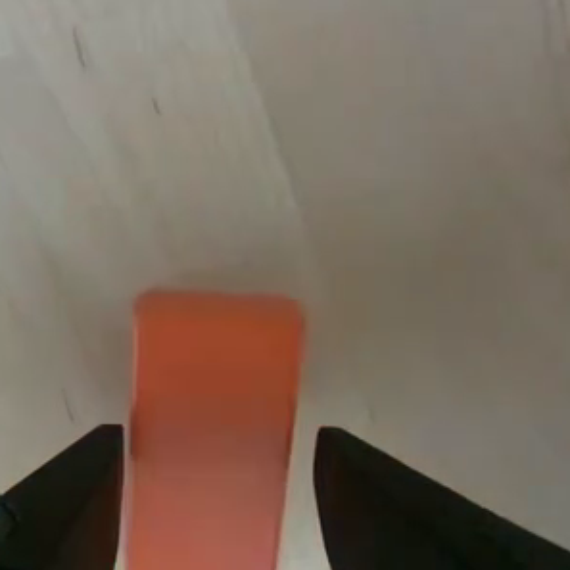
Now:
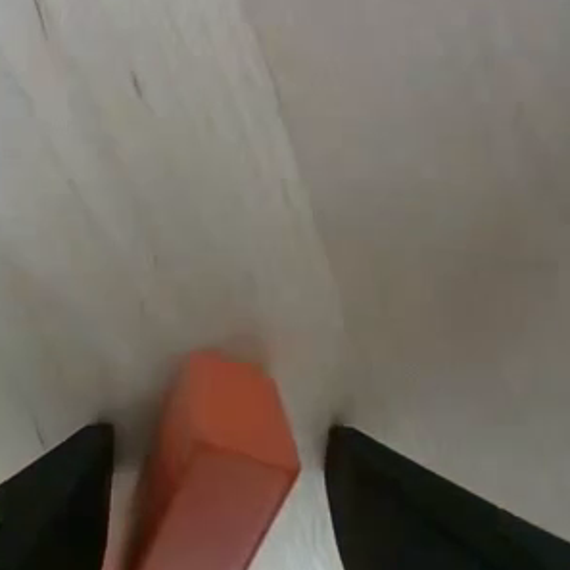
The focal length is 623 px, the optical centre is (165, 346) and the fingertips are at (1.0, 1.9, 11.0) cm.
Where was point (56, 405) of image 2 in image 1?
[81, 375]
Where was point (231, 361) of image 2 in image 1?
[228, 332]
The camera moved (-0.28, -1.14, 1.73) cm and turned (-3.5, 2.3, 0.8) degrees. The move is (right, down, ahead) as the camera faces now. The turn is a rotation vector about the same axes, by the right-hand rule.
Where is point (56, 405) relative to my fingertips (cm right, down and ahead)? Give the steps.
Same point in image 1: (81, 375)
Lens distortion: small
Without the rotation = (81, 375) rotated by (3.5, -2.3, -0.8) degrees = (56, 338)
Parallax in y = 338 - 405 = -67 px
Pixels from centre = 338 - 346 = -8 px
Depth = (focal length * move down - pixels from centre * move ahead) / parallax = (623 * (-1.14) - (-8) * 1.73) / (-67) = (-710.22 - (-13.84)) / (-67) = -696.38 / (-67) = 10.4 cm
Right of the camera = (x - centre x) * depth / focal length = (56 - 165) * 10.4 / 623 = -1.8 cm
Down from the camera = (y - centre y) * depth / focal length = (405 - 346) * 10.4 / 623 = 1.0 cm
From the fingertips = (right, down, depth) - fingertips = (-1.8, 1.0, 10.4) - (1.0, 1.9, 11.0) = (-2.8, -0.9, -0.6) cm
Between the fingers? maybe
